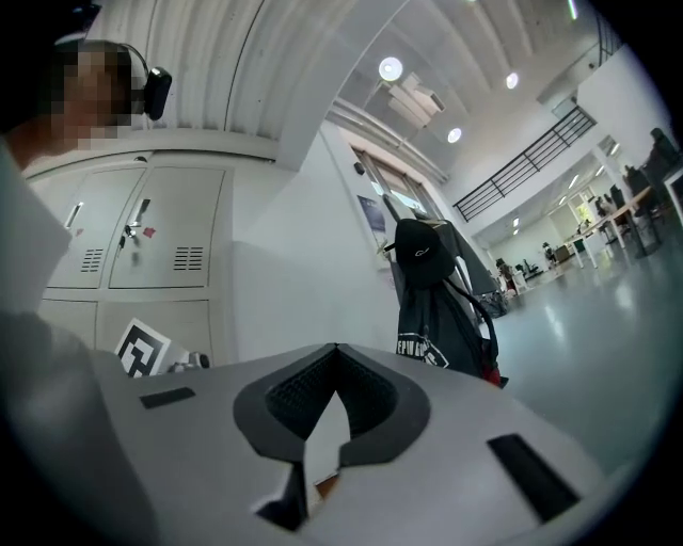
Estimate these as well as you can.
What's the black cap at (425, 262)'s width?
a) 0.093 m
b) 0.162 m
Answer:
b
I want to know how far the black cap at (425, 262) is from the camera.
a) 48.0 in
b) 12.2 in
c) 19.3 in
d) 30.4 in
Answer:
c
